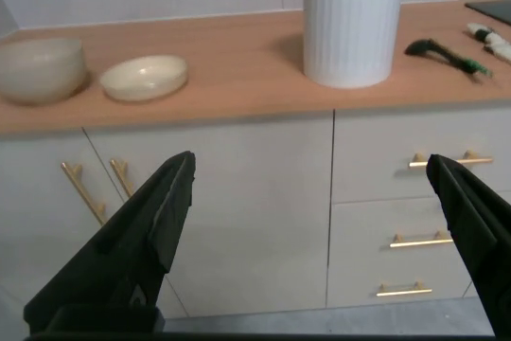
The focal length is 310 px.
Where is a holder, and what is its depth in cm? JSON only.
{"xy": [351, 40], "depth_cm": 43.0}
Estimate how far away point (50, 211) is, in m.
0.599
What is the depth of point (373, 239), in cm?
69.5
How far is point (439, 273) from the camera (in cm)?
81.3
